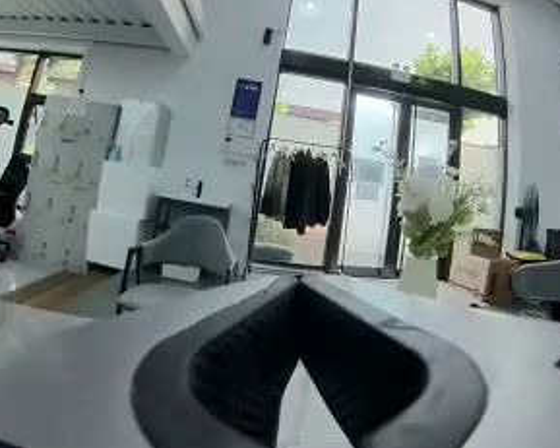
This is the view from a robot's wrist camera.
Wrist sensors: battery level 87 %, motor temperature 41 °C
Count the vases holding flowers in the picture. one
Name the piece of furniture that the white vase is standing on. a white table
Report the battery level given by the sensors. 87 %
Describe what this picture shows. A black gripper reaches over a white table with a vase of flowers, in a bright room with a grey chair, a rack of dark clothes, stacked boxes and tall glass windows and doors.
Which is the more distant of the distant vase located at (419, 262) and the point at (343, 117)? The point at (343, 117).
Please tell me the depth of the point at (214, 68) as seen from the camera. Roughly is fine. 3.0 meters.
